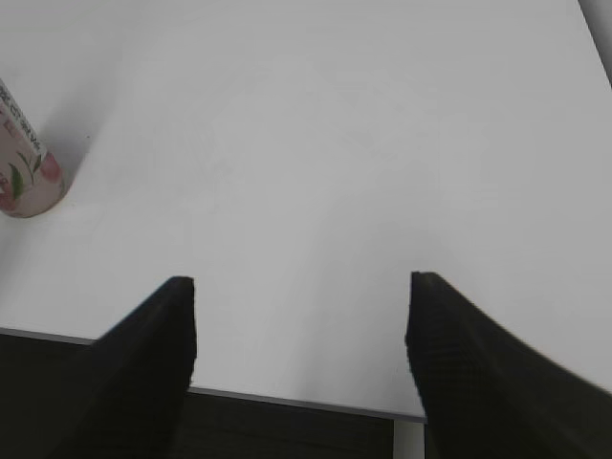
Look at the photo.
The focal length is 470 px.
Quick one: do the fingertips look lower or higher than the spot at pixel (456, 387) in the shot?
Higher
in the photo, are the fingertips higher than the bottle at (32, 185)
No
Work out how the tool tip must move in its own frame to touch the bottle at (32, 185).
Left: 22.4 cm / down: 7.2 cm / forward: 28.1 cm
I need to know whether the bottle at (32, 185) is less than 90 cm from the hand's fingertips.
Yes
